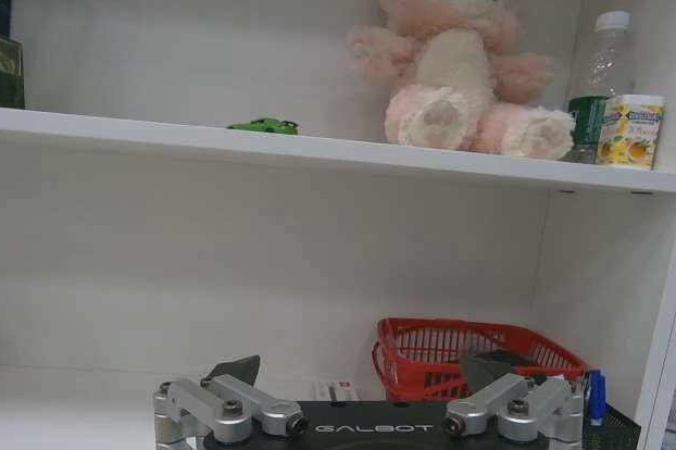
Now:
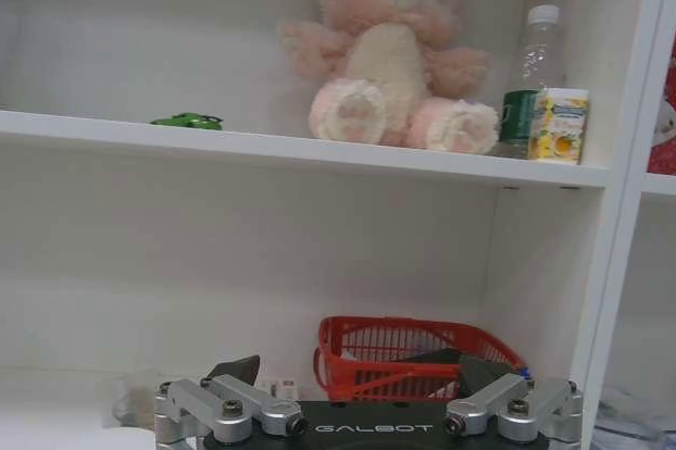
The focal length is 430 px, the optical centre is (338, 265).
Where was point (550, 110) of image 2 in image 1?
[625, 116]
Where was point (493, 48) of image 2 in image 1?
[549, 53]
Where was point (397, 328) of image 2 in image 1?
[449, 330]
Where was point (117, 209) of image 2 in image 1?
[176, 211]
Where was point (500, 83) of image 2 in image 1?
[559, 87]
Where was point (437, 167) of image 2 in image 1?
[522, 174]
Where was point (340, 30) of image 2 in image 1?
[408, 36]
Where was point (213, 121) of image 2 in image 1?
[290, 126]
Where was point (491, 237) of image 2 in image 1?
[543, 240]
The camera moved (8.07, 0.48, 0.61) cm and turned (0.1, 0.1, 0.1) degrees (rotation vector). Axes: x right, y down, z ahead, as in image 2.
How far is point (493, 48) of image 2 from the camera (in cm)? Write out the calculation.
Match in image 1: (549, 53)
Lens distortion: small
Without the rotation = (549, 53) rotated by (-0.1, -0.1, -0.1) degrees = (548, 54)
Shift in x = 548 - 493 = 55 px
Pixels from centre = 548 - 338 = 210 px
Depth = (focal length * move right - pixels from centre * move ahead) / shift = (430 * 8.07 - 210 * 0.61) / 55 = (3470.1 - 128.1) / 55 = 3342 / 55 = 60.8 cm
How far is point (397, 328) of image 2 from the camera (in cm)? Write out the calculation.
Match in image 1: (449, 330)
Lens distortion: small
Without the rotation = (449, 330) rotated by (-0.1, -0.1, -0.1) degrees = (448, 331)
Shift in x = 448 - 397 = 51 px
Pixels from centre = 448 - 338 = 110 px
Depth = (focal length * move right - pixels from centre * move ahead) / shift = (430 * 8.07 - 110 * 0.61) / 51 = (3470.1 - 67.1) / 51 = 3403 / 51 = 66.7 cm
